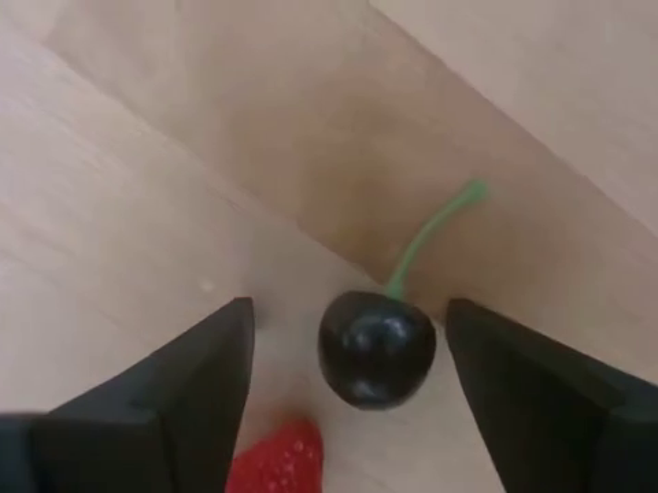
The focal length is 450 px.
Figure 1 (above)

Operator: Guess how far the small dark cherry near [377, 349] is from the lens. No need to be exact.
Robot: 10 centimeters from the camera.
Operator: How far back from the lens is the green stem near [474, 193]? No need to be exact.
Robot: About 11 centimeters.
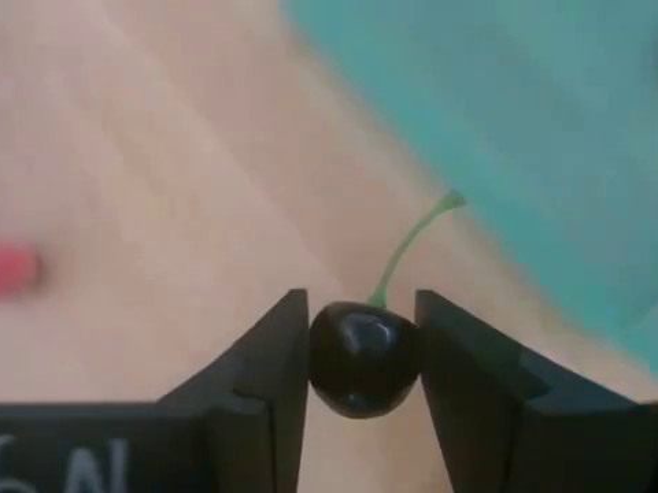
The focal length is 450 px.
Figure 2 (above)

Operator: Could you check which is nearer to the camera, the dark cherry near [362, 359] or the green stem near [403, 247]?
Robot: Pretty sure it's the dark cherry.
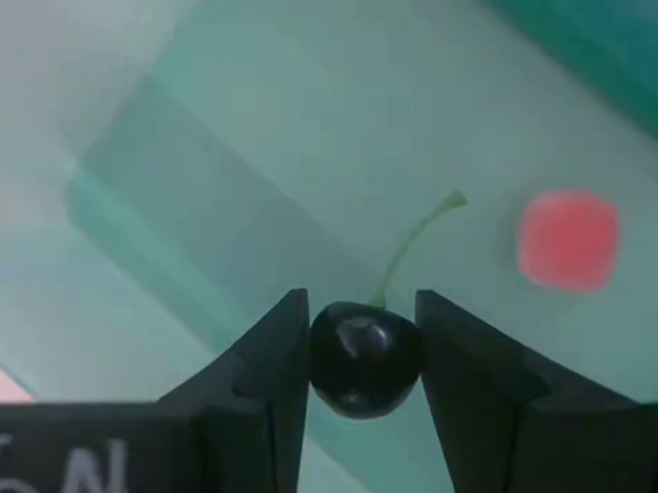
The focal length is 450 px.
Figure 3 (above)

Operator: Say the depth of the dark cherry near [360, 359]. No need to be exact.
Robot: Somewhere near 9 centimeters.
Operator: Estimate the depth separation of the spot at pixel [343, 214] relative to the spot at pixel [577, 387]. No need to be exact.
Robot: 11 centimeters more distance.
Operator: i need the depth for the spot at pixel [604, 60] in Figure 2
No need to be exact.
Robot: 22 centimeters, roughly.
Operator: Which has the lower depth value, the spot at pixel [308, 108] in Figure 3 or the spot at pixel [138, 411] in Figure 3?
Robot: The closer one is the spot at pixel [138, 411] in Figure 3.
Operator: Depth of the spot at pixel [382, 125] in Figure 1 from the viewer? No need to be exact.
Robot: Its depth is about 10 centimeters.
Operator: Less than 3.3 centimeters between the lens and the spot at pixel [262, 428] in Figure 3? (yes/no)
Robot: no
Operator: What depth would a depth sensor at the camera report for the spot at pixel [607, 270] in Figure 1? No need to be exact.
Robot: Estimated at 11 centimeters.
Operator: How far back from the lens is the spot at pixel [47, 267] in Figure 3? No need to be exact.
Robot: Roughly 19 centimeters from the viewpoint.
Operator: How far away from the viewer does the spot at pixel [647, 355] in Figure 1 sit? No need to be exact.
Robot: Roughly 12 centimeters from the viewpoint.
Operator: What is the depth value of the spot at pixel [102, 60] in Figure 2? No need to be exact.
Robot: Estimated at 25 centimeters.
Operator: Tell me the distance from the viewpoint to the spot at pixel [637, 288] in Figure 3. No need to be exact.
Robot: Around 16 centimeters.
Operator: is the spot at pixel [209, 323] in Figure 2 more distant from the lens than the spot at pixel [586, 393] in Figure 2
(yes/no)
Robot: yes
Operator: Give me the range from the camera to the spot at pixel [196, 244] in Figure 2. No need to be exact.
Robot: The depth is 23 centimeters.
